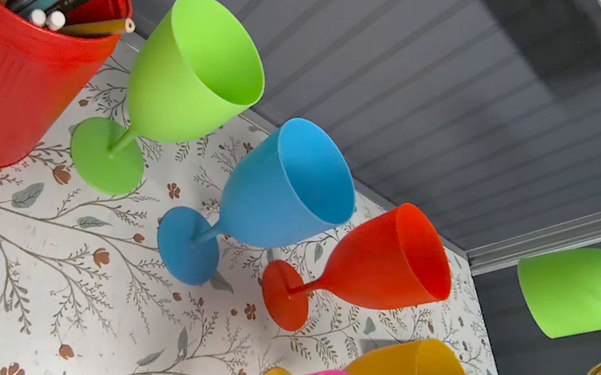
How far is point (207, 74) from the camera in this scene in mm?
328

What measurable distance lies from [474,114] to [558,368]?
0.505 m

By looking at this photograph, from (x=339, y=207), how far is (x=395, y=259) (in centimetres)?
7.2

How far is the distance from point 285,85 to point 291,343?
30.9 cm

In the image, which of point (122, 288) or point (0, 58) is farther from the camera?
point (122, 288)

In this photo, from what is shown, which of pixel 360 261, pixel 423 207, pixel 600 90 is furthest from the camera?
pixel 423 207

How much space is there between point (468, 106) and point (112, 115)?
484 millimetres

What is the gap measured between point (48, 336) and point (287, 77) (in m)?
0.414

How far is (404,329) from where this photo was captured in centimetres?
67.5

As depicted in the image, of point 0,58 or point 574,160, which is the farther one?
point 574,160

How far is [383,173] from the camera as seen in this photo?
0.777 m

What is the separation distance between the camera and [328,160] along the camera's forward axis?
1.180 feet

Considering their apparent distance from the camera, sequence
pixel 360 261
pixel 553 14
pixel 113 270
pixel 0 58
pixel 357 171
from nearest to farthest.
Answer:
pixel 0 58 → pixel 113 270 → pixel 360 261 → pixel 553 14 → pixel 357 171

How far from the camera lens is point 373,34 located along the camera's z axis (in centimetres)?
53.2

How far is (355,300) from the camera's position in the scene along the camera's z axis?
0.424m

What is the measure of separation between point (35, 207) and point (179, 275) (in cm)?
14.3

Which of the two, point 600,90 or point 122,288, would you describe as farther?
point 600,90

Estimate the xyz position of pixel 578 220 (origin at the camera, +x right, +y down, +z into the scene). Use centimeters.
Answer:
(50.2, 5.5, 93.0)

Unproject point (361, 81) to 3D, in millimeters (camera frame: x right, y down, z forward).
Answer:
(74, -133, 593)

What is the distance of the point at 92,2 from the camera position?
0.845 ft

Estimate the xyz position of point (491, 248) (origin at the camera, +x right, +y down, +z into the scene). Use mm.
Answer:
(386, 118, 1010)

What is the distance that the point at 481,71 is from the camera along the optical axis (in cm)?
59.7

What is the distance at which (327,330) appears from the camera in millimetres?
533
